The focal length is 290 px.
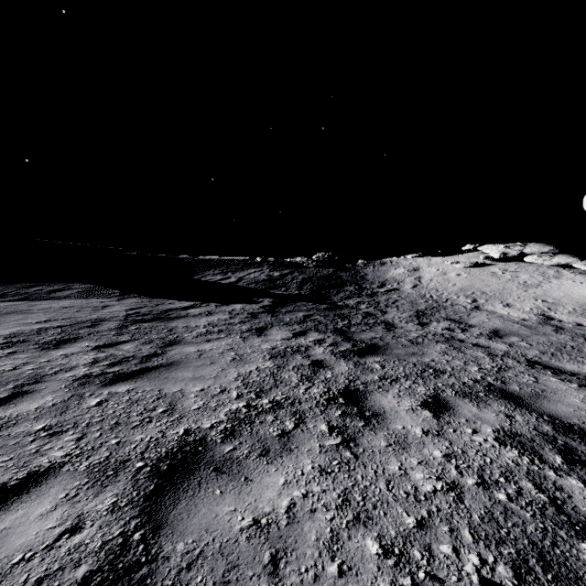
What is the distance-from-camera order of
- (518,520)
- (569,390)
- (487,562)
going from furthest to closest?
(569,390) > (518,520) > (487,562)

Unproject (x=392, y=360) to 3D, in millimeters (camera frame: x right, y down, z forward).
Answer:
(1834, 1243, 5410)

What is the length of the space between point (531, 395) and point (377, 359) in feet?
7.29

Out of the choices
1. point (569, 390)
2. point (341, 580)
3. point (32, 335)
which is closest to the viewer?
point (341, 580)

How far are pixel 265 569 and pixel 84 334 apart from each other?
668 cm

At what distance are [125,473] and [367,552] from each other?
71.6 inches

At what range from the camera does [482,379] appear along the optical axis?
179 inches

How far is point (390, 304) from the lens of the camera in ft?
38.1

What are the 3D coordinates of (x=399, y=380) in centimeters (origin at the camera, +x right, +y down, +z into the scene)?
(161, 132, 441)

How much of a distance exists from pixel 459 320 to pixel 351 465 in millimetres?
8214

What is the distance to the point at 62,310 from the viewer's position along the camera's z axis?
8.84 metres

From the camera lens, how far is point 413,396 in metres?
3.83

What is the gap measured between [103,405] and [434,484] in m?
3.47

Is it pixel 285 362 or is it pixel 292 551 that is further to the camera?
pixel 285 362

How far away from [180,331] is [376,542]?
626 centimetres

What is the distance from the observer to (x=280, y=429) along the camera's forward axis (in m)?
2.96

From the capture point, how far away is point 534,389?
164 inches

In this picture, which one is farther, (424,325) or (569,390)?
(424,325)

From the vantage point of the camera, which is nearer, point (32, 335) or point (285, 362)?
point (285, 362)

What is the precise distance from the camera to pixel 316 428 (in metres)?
2.99

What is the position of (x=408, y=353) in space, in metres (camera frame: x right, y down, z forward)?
(2.32, 1.22, 5.86)

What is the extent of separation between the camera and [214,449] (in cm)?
261

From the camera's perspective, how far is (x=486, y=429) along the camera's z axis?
9.99 ft
